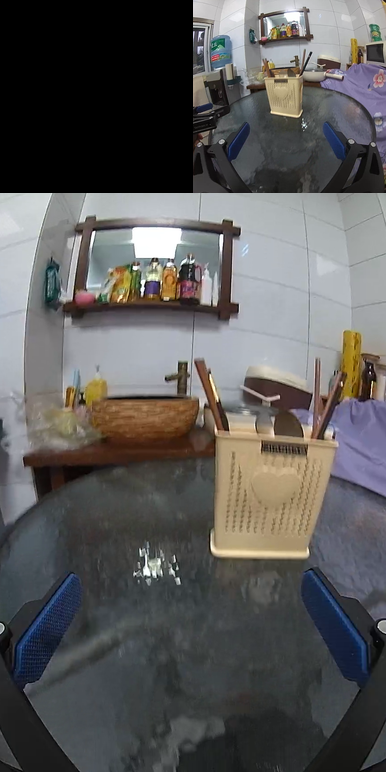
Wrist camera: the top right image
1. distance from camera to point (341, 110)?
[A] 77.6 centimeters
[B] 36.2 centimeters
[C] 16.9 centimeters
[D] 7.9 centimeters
[B] 36.2 centimeters
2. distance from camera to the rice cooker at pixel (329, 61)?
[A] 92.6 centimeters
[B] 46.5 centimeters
[A] 92.6 centimeters
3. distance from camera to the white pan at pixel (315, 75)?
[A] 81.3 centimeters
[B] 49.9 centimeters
[A] 81.3 centimeters
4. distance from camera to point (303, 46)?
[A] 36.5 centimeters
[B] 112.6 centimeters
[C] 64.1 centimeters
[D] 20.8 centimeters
[B] 112.6 centimeters
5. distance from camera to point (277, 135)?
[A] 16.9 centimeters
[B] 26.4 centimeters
[B] 26.4 centimeters
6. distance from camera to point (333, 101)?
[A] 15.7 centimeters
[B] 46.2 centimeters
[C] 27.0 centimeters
[B] 46.2 centimeters
